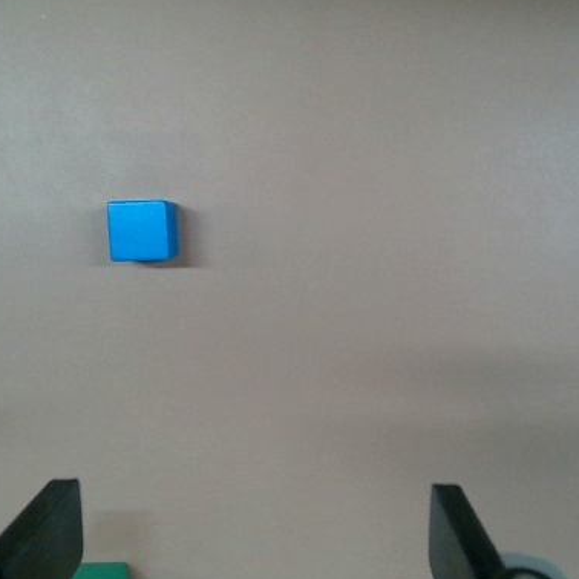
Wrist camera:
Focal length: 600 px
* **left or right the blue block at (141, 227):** left
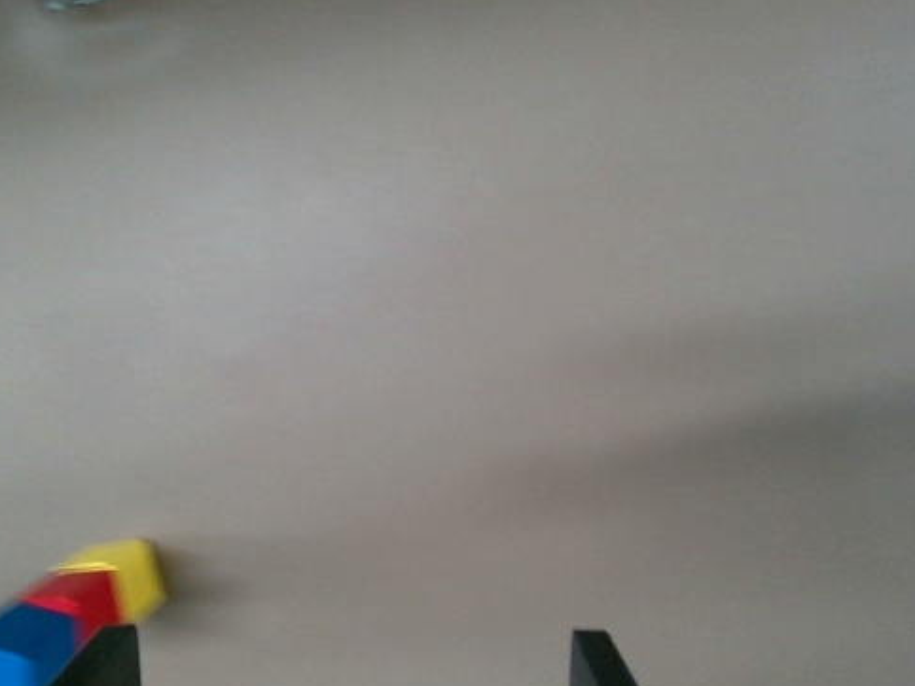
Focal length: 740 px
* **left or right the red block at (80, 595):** left
